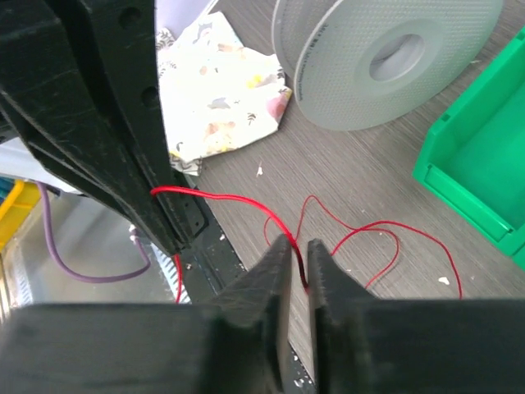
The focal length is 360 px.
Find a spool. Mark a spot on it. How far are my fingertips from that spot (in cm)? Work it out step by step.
Where the fingertips would meet: at (298, 244), depth ≈ 14.9 cm
Spool: at (372, 53), depth ≈ 30.4 cm
Ahead = object depth - fingertip depth = 30.4 - 14.9 = 15.5 cm
Right of the fingertips ≈ 6.0 cm
Down from the fingertips ≈ -14.5 cm
Straight-line distance = √(ahead² + right² + down²) = √(15.5² + 6.0² + (-14.5)²) = 22.1 cm
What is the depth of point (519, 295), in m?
0.330
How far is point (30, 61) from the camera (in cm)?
9.7
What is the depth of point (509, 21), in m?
0.378
